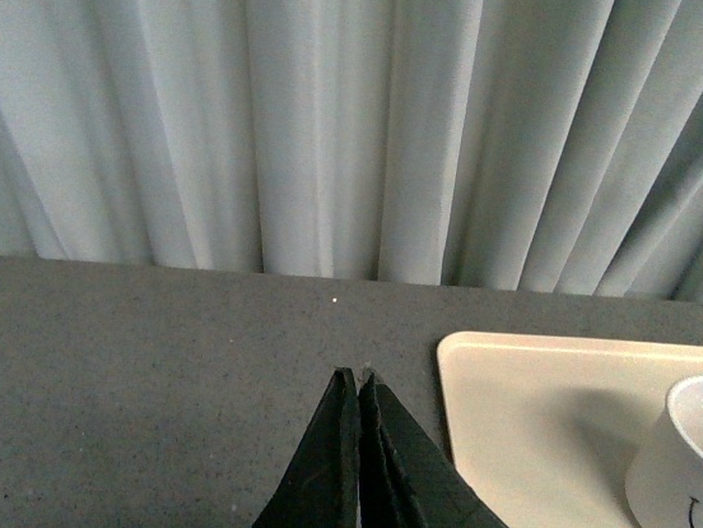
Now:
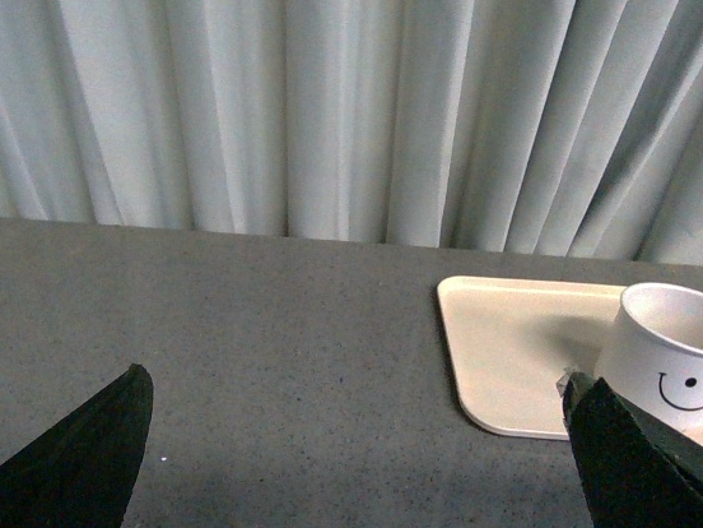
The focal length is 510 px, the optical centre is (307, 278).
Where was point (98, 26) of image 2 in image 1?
[11, 24]
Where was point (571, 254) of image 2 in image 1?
[599, 293]
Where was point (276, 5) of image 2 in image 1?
out of view
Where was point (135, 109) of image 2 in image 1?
[70, 124]
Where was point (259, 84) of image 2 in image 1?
[218, 94]
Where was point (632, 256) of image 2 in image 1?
[671, 293]
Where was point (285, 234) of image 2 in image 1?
[259, 268]
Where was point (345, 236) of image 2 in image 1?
[329, 272]
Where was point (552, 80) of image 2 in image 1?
[583, 88]
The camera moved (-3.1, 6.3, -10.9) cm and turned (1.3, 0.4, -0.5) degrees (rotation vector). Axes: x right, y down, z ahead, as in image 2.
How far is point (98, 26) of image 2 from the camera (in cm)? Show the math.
Same point in image 1: (11, 24)
Lens distortion: small
With the camera's turn undone = (11, 24) rotated by (-1.3, -0.4, 0.5) degrees = (12, 35)
Disparity in x = 12 − 98 = -86 px
Pixels from centre = 12 − 307 = -295 px
Depth = (focal length × move right − pixels from centre × move ahead) / disparity = (510 × (-3.1) − (-295) × (-10.9)) / (-86) = (-1581 − 3215.5) / (-86) = -4796.5 / (-86) = 55.8 cm
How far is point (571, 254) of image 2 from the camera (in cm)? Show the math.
Same point in image 1: (599, 293)
Lens distortion: small
With the camera's turn undone = (599, 293) rotated by (-1.3, -0.4, 0.5) degrees = (594, 307)
Disparity in y = 307 − 254 = 53 px
Pixels from centre = 307 − 278 = 29 px
Depth = (focal length × move down − pixels from centre × move ahead) / disparity = (510 × 6.3 − 29 × (-10.9)) / 53 = (3213 − (-316.1)) / 53 = 3529.1 / 53 = 66.6 cm
